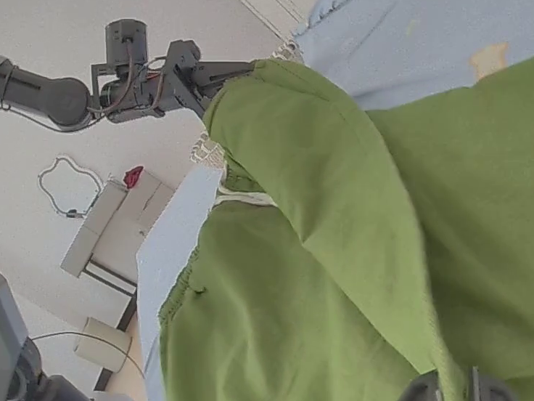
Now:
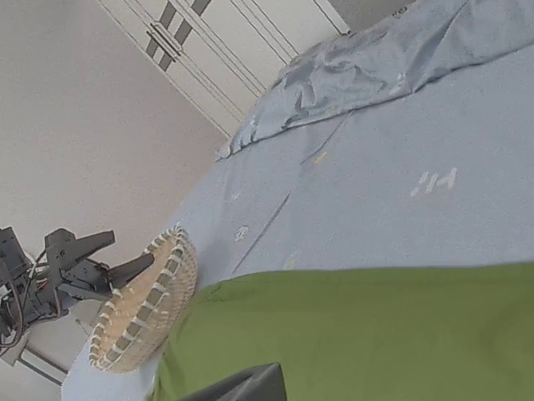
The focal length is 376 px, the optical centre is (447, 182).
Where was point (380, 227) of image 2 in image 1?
out of view
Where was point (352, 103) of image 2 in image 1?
out of view
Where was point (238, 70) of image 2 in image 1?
out of view
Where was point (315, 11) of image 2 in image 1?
out of view
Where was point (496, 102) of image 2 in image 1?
out of view
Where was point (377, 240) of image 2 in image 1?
out of view
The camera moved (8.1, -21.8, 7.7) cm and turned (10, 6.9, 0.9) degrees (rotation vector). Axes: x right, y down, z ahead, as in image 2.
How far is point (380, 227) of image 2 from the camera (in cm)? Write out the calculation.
Same point in image 1: out of view, so can't triangulate
Depth by eye ≈ 36.2 cm
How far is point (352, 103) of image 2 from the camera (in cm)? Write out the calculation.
Same point in image 1: out of view, so can't triangulate
Depth by eye ≈ 66.1 cm
